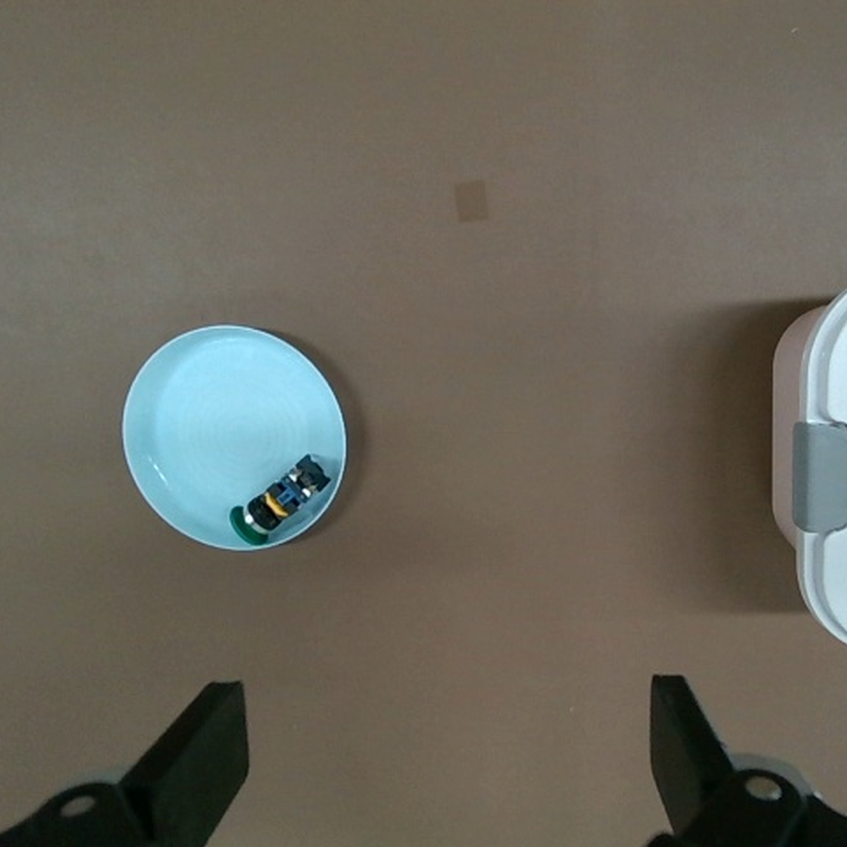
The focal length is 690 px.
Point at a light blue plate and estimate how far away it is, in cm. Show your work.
Pixel: (226, 406)
Edges: (234, 327), (234, 549)
Span in the image = 549 − 327 = 222 px
Real span ≈ 18.3 cm
Distance from the camera = focal length × real span / span in the image = 690 × 18.3 / 222 = 56.9 cm
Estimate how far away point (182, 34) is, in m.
0.517
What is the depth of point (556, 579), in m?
0.575
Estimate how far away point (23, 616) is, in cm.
60.7
